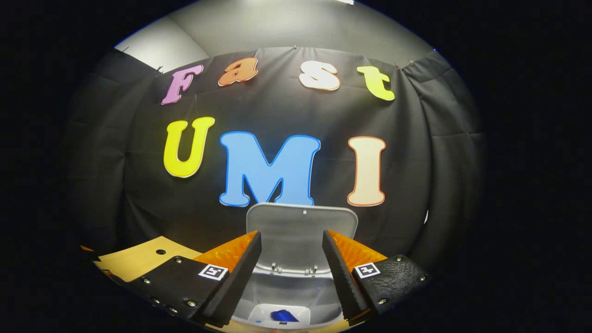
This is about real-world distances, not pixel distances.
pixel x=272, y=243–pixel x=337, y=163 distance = 36.8 cm.
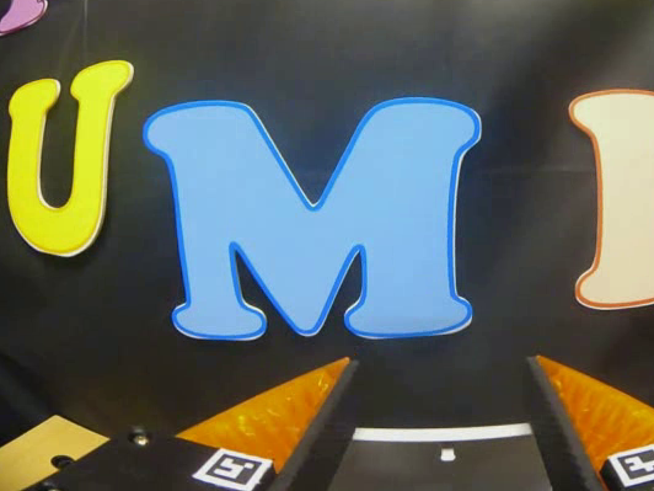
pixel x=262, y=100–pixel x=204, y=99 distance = 7.5 cm.
